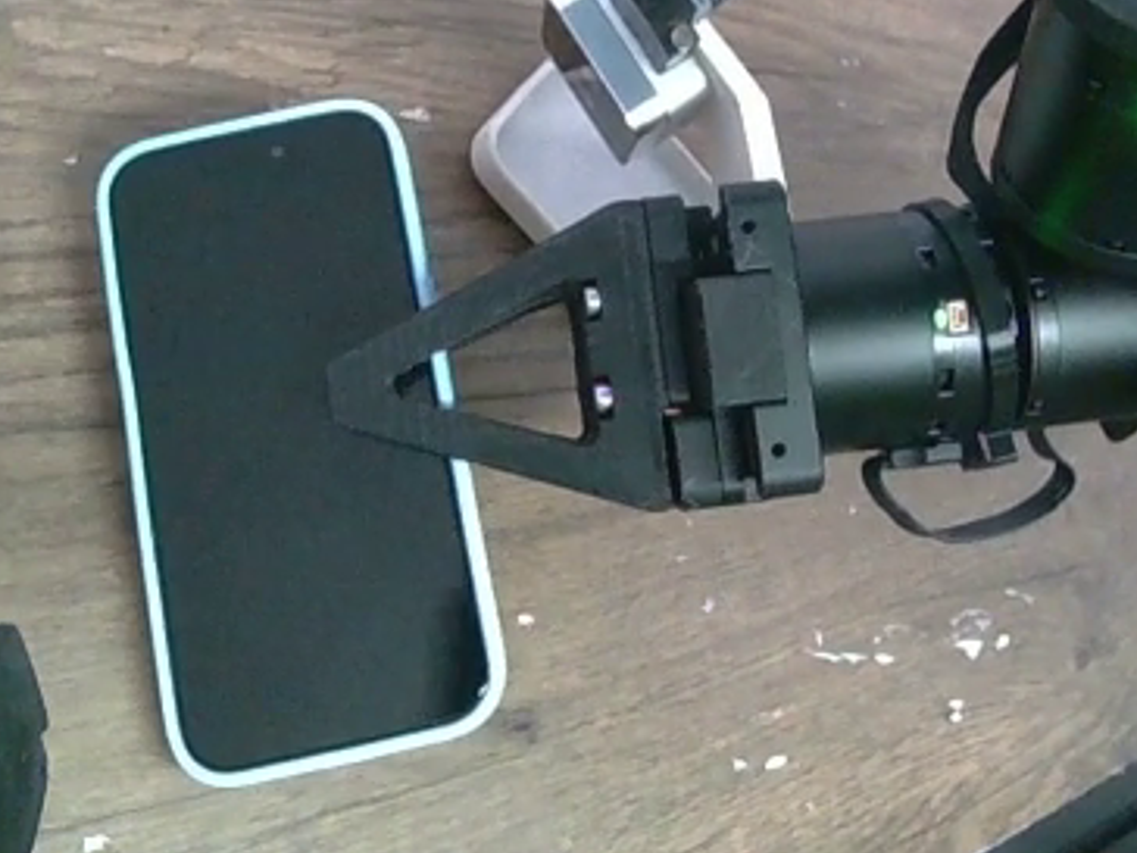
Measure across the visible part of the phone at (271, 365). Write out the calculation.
True span ≈ 15.6 cm
Edges: (225, 124), (348, 762)
Span in pixels = √((348 - 225)² + (762 - 124)²) = 650 px
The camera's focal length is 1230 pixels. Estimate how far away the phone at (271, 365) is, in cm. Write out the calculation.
Distance = focal length × true span / span in pixels = 1230 × 15.6 / 650 = 29.5 cm
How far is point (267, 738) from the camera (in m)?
0.275
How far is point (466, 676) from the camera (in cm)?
29.2
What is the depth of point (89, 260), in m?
0.304
